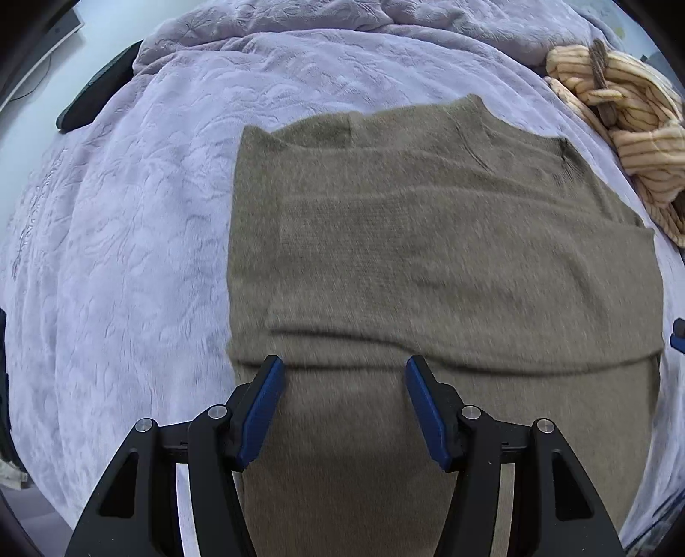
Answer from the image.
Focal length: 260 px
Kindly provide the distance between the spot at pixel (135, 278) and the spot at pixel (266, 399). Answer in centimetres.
About 14.4 centimetres

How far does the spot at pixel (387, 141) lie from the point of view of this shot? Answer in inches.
About 6.1 inches

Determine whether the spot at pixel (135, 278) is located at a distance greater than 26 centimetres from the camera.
No

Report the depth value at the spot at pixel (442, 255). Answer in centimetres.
About 14.0 centimetres

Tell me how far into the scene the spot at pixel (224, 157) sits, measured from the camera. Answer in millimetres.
About 169 millimetres

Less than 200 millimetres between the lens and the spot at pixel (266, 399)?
Yes

